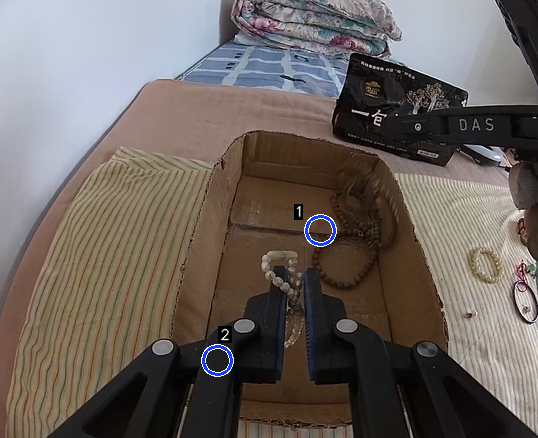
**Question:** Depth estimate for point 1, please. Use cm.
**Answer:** 26.4 cm

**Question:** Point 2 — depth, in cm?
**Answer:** 6.6 cm

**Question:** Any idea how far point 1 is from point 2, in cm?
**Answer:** 21.1 cm

